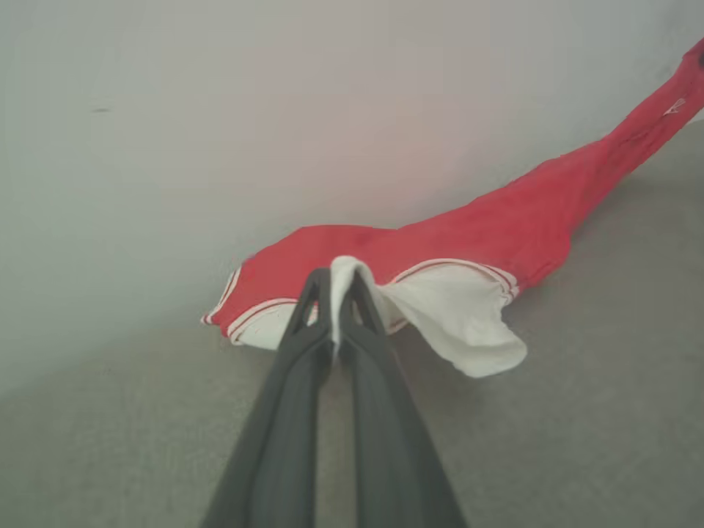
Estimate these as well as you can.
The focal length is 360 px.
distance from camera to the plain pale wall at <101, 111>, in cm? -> 33.1 centimeters
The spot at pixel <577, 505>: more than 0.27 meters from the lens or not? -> no
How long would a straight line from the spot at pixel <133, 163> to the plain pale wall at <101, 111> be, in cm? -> 5.5 centimeters
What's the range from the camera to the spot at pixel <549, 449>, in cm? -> 18.1 centimeters
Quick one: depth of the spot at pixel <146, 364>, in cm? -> 29.0 centimeters
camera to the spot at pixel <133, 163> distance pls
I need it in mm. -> 364 millimeters
